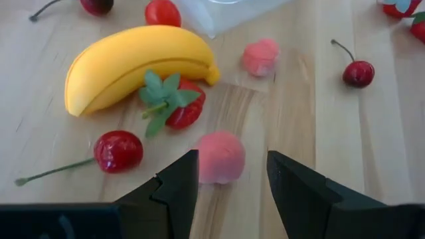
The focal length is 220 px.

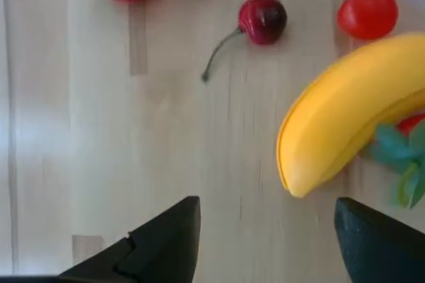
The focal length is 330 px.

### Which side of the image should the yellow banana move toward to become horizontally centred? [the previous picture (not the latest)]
right

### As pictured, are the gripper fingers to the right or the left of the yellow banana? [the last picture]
left

